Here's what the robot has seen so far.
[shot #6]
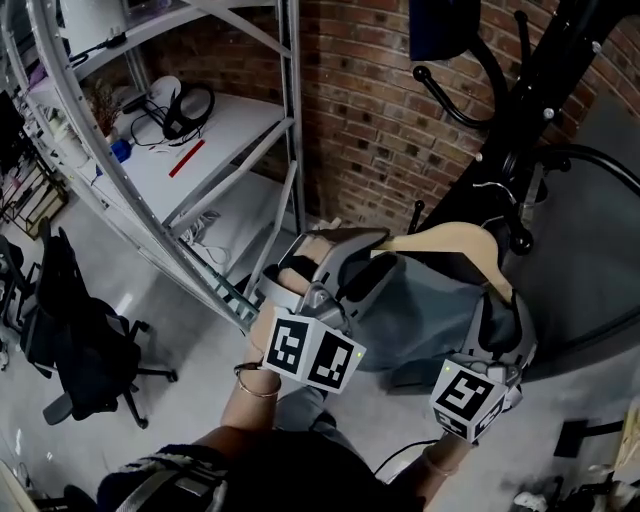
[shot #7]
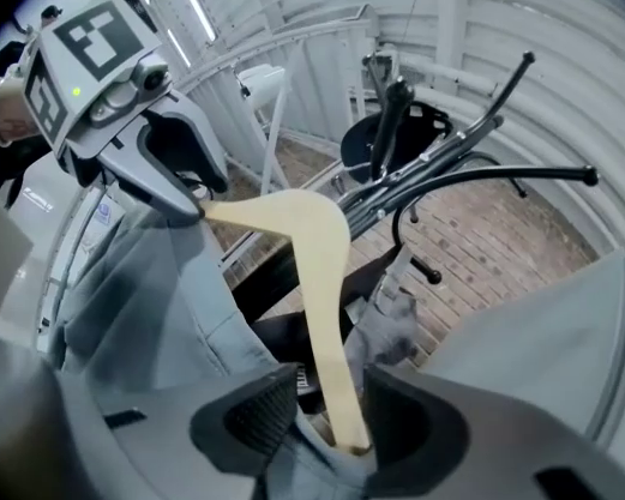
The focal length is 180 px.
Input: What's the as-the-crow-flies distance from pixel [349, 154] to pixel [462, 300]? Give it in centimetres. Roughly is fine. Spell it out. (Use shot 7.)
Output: sixty-five centimetres
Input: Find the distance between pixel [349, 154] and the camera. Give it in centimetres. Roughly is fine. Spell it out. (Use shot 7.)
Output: twenty-nine centimetres
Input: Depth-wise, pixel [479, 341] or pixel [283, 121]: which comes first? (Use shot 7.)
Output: pixel [479, 341]
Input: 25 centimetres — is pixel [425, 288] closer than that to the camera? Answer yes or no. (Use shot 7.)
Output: no
